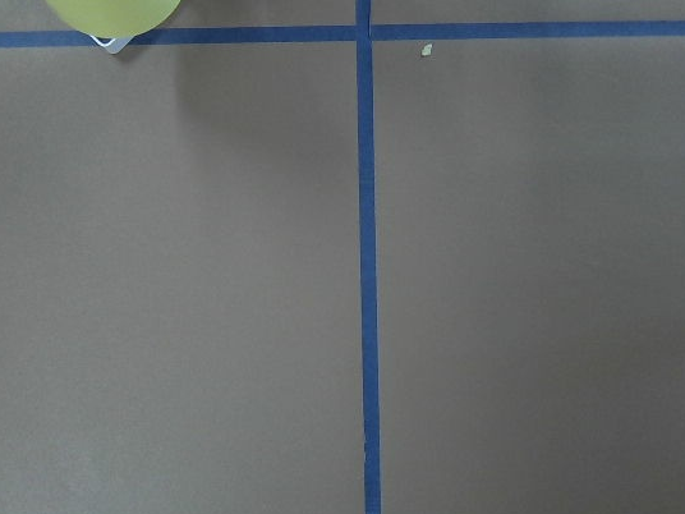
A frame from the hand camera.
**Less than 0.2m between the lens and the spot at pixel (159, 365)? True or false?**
False.

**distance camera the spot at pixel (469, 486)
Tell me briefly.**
It's about 0.374m away.

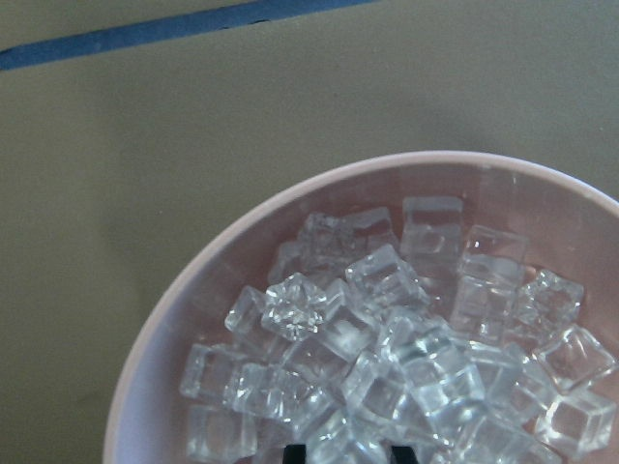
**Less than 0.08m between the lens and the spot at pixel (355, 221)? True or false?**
False.

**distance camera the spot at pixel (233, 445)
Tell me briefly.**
It's about 0.186m away.

